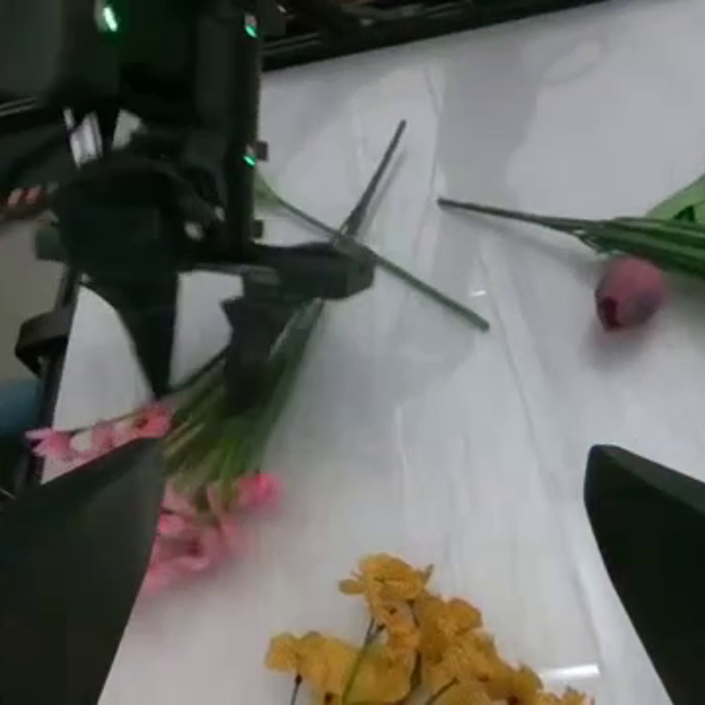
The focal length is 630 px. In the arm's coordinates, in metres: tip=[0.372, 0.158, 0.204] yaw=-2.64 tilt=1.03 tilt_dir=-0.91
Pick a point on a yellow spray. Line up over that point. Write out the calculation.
Yellow spray: pixel (416, 647)
Where the gripper would land: (464, 668)
Error right in the picture ≈ -0.018 m
Error up in the picture ≈ 0.009 m
Picture right, in the arm's axes = (cos(yaw), sin(yaw)) = (cos(-2.64), sin(-2.64)) = (-0.877, -0.481)
Picture up, in the arm's axes = (-sin(yaw), cos(yaw)) = (0.481, -0.877)
Move = error right × picture right + error up × picture up = -0.018 × (-0.877, -0.481) + 0.009 × (0.481, -0.877) = (0.020, 0.001) m
New position = tip + move = (0.372, 0.158) + (0.020, 0.001) = (0.392, 0.159) m
Distance to move = √(0.020² + 0.001²) = 0.02002 m
Lined up already (within 0.02 m)? 0.02002 ≥ 0.02, so no
